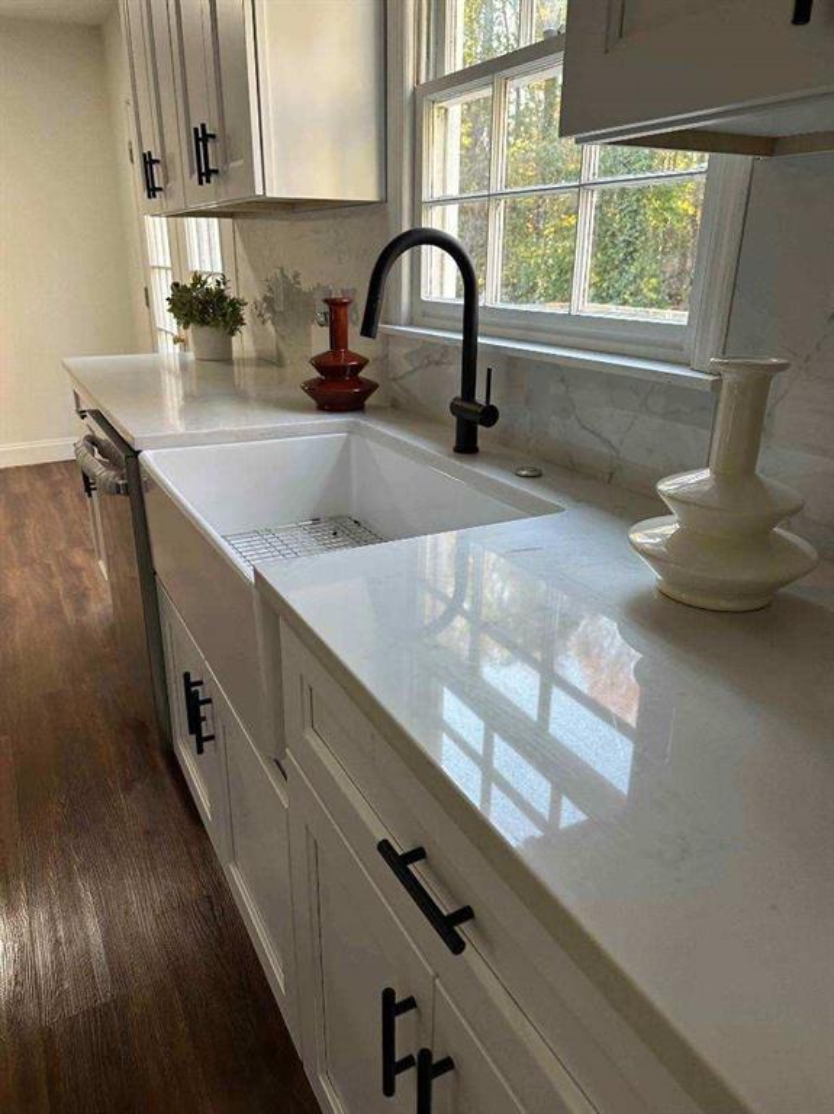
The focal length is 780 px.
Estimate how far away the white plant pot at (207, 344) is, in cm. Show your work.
Endpoints: (190, 343), (232, 343)
Real span ≈ 16.0 cm
Span in pixels = 232 − 190 = 42 px
Distance from the camera = focal length × real span / span in pixels = 780 × 16.0 / 42 = 297.1 cm
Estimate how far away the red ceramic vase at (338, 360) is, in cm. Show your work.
Endpoints: (348, 297), (317, 409)
Real span ≈ 29.0 cm
Span in pixels = √((348 − 317)² + (409 − 297)²) = 116 px
Distance from the camera = focal length × real span / span in pixels = 780 × 29.0 / 116 = 195.0 cm
